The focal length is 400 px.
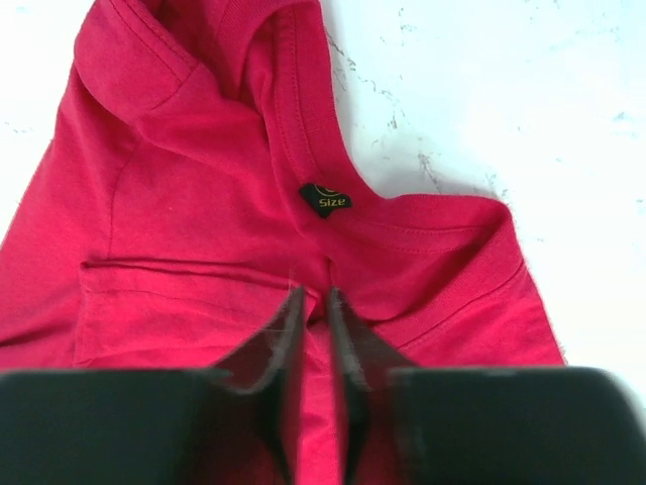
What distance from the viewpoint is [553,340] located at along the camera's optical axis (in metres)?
0.17

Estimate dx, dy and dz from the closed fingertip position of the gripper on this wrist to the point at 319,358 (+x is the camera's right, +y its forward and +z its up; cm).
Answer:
(0.1, 4.1, -3.5)

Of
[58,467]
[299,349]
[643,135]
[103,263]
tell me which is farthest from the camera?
[103,263]

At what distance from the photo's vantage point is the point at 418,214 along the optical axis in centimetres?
16.0

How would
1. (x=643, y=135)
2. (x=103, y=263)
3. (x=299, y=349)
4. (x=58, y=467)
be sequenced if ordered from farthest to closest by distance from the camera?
(x=103, y=263), (x=643, y=135), (x=299, y=349), (x=58, y=467)

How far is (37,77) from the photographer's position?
0.20 m

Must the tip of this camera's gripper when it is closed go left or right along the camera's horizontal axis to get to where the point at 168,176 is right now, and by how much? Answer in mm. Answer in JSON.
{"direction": "left", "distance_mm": 69}

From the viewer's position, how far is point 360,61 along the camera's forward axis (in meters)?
0.16

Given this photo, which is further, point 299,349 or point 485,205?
point 485,205

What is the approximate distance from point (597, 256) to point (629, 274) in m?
0.01

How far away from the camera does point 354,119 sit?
0.17 meters

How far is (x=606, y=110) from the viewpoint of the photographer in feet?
0.46

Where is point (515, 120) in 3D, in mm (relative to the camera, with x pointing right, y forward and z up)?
(74, 150, 47)

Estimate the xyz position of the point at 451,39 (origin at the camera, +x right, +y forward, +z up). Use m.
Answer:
(0.049, 0.146, 0.076)

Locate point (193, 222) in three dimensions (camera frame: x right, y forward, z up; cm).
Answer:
(-6.3, 19.3, 1.0)

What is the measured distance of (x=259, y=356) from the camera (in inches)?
3.37

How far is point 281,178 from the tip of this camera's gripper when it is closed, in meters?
0.05

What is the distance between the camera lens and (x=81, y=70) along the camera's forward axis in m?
0.15

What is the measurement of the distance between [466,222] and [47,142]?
0.22m

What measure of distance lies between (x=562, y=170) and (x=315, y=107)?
0.10 metres

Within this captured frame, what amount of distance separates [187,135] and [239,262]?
66 mm

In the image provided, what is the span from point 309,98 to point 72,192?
5.36 inches

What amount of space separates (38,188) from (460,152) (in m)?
0.21

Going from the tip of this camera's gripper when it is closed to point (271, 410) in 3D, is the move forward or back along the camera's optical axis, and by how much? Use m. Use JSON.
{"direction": "back", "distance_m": 0.091}

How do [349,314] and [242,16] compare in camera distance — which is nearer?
[349,314]

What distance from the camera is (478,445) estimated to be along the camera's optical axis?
30 mm

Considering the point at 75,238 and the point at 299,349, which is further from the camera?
the point at 75,238
